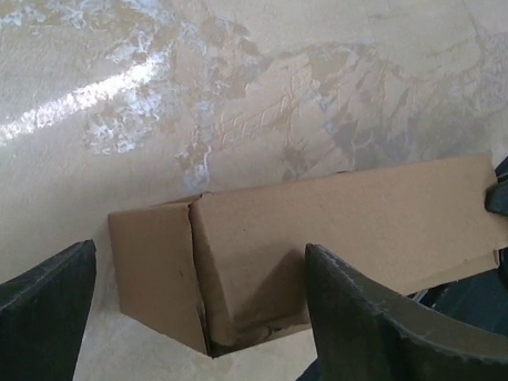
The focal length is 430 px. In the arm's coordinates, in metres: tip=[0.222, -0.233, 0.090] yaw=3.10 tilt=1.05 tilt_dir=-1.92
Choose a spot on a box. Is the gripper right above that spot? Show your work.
Box: at (326, 233)
Going straight down, the gripper lands at: (198, 252)
Error right in the picture ~ 0.048 m
Error up in the picture ~ 0.006 m
Picture right, in the arm's axes = (cos(yaw), sin(yaw)) = (cos(3.10), sin(3.10)) = (-0.999, 0.042)
Picture up, in the arm's axes = (-sin(yaw), cos(yaw)) = (-0.042, -0.999)
Move = error right * picture right + error up * picture up = 0.048 * (-0.999, 0.042) + 0.006 * (-0.042, -0.999) = (-0.048, -0.004) m
New position = tip + move = (0.222, -0.233) + (-0.048, -0.004) = (0.174, -0.237) m
Distance to move = sqrt((-0.048)**2 + (-0.004)**2) = 0.048 m
Lined up (within 0.02 m)? 0.048 >= 0.02, so no
